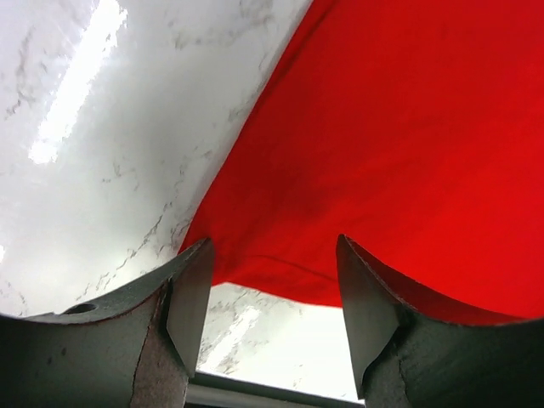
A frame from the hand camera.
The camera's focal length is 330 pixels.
- foreground pick, the spot at pixel (105, 126) vs the spot at pixel (292, 280): The spot at pixel (105, 126)
- depth reading for the spot at pixel (320, 53): 12.6 centimetres
- further back: the spot at pixel (513, 179) or the spot at pixel (358, 285): The spot at pixel (513, 179)
- depth to the spot at pixel (481, 216): 19.3 centimetres
